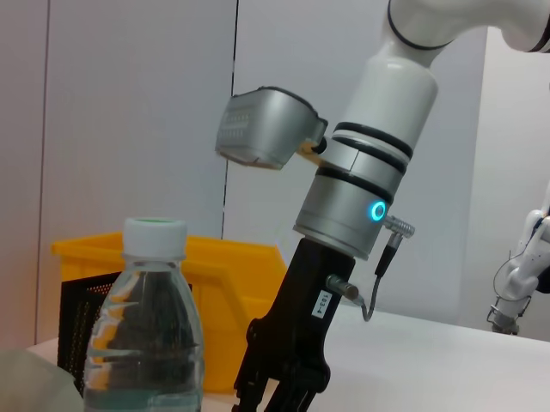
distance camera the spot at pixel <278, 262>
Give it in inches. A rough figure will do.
about 23 in
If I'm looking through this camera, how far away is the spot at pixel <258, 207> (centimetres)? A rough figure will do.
about 93 cm
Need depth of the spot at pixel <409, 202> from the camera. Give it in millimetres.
about 834 mm
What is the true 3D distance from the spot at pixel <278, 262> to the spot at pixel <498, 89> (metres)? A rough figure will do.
about 2.32 m
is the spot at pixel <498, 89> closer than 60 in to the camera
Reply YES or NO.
NO
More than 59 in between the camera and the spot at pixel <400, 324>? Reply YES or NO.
NO
